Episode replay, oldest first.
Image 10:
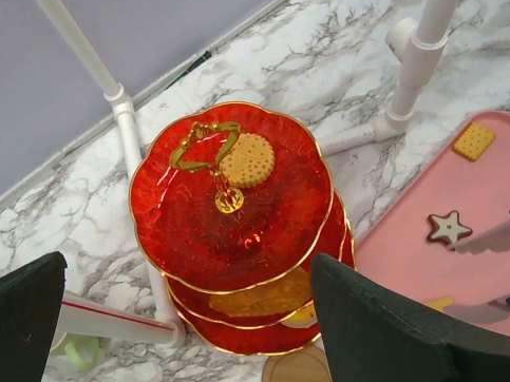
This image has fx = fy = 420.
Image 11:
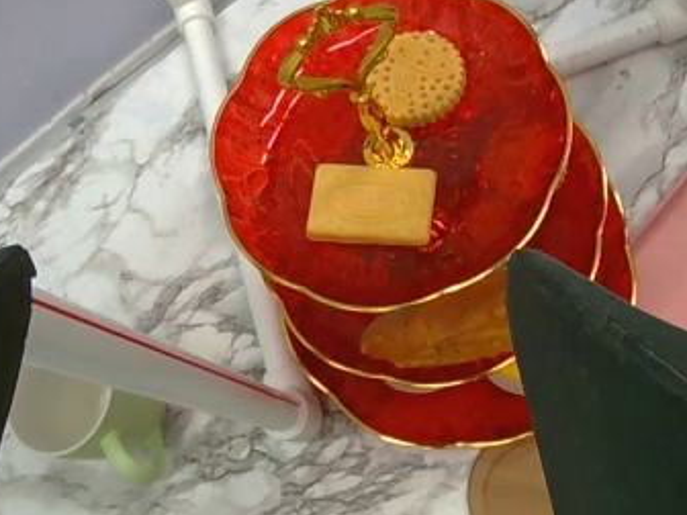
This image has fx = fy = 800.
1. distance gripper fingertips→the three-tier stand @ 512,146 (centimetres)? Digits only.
22.2
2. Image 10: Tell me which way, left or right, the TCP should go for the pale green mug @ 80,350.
left
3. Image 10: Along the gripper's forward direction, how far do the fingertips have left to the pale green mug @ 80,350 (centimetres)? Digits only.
10.4
